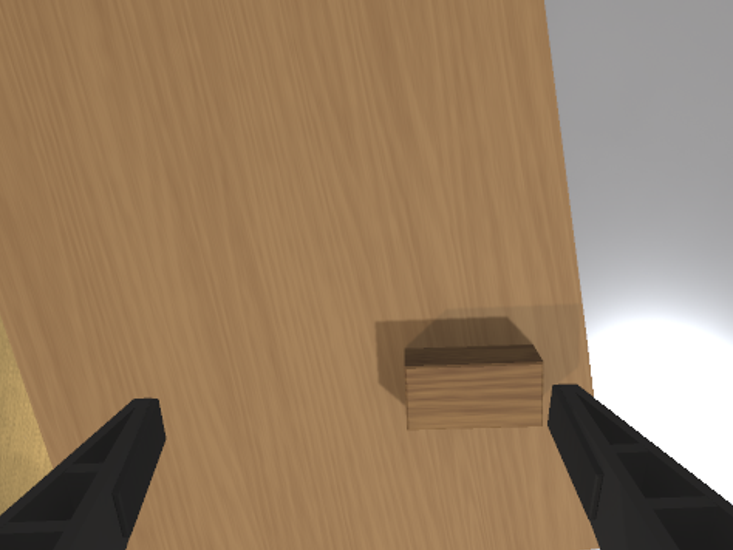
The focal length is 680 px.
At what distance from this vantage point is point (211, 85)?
14.03 inches

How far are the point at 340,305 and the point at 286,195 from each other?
0.217 feet

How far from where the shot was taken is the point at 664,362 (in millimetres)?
374

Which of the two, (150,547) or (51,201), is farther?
(150,547)

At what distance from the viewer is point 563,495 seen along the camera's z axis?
1.287ft

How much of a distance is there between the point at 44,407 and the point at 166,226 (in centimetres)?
13.4

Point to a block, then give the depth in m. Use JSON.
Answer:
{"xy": [473, 387], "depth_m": 0.348}

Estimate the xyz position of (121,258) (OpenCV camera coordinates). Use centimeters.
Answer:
(-13.5, -0.9, 37.8)

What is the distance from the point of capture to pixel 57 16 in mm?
354

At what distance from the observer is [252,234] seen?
1.217 feet

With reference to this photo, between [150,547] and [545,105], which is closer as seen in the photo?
[545,105]

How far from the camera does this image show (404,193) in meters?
0.36

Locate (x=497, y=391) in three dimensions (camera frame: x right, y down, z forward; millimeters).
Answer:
(67, 60, 348)

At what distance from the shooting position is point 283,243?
0.37m

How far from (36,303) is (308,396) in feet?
0.53

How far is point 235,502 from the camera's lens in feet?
1.33

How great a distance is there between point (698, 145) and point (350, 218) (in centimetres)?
18.1
